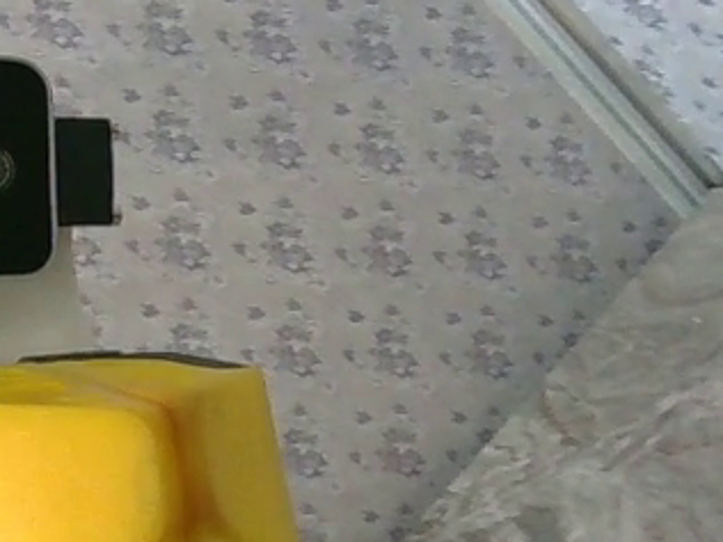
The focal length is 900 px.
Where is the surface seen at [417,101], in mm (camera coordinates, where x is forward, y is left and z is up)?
(783, -46, 144)

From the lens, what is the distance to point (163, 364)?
0.134m

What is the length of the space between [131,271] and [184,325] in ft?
0.203

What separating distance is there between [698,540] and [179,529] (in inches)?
17.78

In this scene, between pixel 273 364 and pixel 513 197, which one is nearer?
pixel 273 364

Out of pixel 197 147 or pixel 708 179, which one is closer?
pixel 197 147

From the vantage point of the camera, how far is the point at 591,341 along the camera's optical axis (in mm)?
739

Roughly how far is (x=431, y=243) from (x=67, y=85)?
1.080ft

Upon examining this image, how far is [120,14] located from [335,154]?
20.8 cm

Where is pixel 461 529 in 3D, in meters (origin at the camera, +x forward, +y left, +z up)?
(0.666, -0.073, -0.193)

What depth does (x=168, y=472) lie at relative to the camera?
3.50 inches

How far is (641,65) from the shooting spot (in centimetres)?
78.9

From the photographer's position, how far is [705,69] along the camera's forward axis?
0.734 metres

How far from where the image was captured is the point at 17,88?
16.5 centimetres

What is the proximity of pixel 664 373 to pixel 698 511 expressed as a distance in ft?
0.472

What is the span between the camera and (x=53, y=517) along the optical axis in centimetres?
8.9

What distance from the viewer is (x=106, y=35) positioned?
2.328 ft

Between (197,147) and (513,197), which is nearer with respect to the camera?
(197,147)

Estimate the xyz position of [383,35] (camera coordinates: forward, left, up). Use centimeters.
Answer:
(77.5, -1.6, 19.9)

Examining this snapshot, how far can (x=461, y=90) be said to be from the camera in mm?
794

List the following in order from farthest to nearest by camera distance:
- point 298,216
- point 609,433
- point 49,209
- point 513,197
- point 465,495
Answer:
point 513,197, point 298,216, point 465,495, point 609,433, point 49,209

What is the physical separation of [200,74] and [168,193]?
0.101 m

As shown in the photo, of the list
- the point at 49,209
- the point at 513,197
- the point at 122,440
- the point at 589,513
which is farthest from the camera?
the point at 513,197
